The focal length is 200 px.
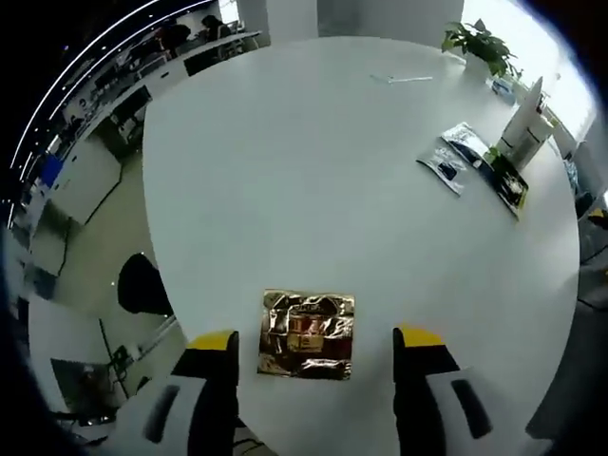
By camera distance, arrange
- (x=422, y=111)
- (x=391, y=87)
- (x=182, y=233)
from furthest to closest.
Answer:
(x=391, y=87), (x=422, y=111), (x=182, y=233)

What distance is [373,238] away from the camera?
155 mm

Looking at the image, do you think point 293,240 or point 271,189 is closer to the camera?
point 293,240

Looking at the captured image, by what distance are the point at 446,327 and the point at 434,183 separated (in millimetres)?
140

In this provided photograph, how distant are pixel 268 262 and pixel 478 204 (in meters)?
0.23

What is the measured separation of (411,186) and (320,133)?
118mm

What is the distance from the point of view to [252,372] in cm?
11.8

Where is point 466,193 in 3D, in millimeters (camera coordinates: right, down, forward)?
(170, -52, 170)

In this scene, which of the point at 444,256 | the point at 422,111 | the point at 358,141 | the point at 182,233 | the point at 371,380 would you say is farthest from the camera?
the point at 422,111

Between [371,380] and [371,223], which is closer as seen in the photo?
[371,380]

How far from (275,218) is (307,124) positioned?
137mm

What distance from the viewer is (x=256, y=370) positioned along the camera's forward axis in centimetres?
11.9

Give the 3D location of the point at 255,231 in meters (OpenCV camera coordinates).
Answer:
(-0.049, -0.008, 0.163)

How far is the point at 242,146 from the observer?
209mm

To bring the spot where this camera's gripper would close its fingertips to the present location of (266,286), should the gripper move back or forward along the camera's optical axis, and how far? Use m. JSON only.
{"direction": "forward", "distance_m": 0.020}

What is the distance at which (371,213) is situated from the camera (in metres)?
0.16

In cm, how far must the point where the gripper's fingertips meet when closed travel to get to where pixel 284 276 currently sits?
3.7

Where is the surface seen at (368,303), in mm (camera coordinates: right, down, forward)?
(39, 45, 136)

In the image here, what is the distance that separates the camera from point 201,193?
18.4cm

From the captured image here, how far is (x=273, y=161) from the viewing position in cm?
19.4

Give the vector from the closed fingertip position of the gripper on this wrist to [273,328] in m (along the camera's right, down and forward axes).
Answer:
(-0.026, 0.012, 0.007)

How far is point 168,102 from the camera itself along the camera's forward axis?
33.6 cm

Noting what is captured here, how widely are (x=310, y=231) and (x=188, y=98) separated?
1.525 ft

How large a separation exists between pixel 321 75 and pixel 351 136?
22.3 cm

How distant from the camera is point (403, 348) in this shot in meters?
0.08

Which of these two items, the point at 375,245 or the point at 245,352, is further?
the point at 375,245

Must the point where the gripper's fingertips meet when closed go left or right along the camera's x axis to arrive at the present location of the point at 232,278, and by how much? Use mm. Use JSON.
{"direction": "left", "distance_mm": 61}
